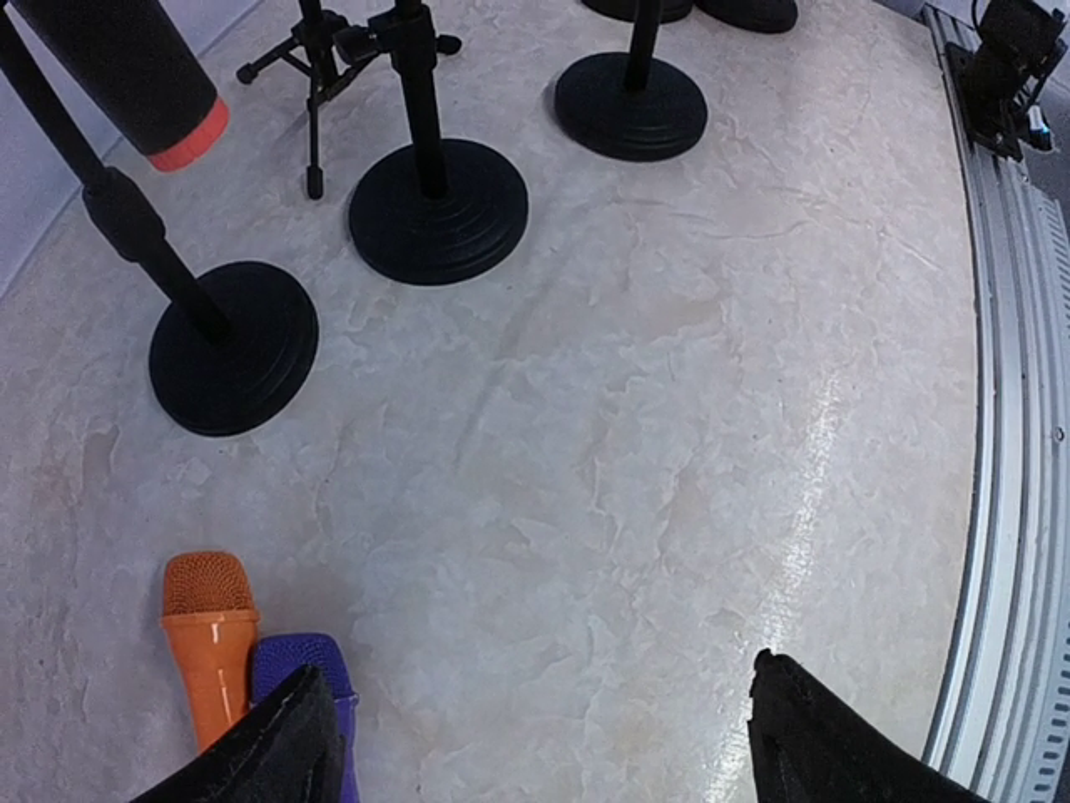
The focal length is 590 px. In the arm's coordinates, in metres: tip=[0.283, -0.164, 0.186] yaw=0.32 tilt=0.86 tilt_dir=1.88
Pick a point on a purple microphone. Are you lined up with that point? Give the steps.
Purple microphone: at (280, 656)
Where the gripper would land if it went straight down: (541, 662)
Error right in the picture: about -0.110 m
Error up in the picture: about -0.001 m
Picture right, in the arm's axes = (cos(yaw), sin(yaw)) = (cos(0.32), sin(0.32)) = (0.949, 0.315)
Picture up, in the arm's axes = (-sin(yaw), cos(yaw)) = (-0.315, 0.949)
Move = error right * picture right + error up * picture up = -0.110 * (0.949, 0.315) + (-0.001) * (-0.315, 0.949) = (-0.104, -0.036) m
New position = tip + move = (0.283, -0.164) + (-0.104, -0.036) = (0.179, -0.200) m
Length of the move = sqrt((-0.104)^2 + (-0.036)^2) = 0.110 m
Lined up (within 0.02 m)? 0.110 >= 0.02, so no
